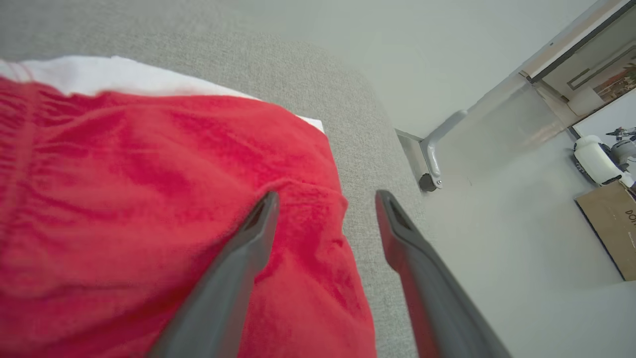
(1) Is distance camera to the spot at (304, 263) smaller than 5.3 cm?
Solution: Nope
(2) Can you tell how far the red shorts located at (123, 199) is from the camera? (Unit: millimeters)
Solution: 103 mm
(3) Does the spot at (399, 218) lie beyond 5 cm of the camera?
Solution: Yep
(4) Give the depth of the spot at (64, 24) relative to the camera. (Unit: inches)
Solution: 5.5 in
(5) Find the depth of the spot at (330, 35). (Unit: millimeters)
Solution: 601 mm
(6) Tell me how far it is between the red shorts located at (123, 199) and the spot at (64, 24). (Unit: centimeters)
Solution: 13.2 cm
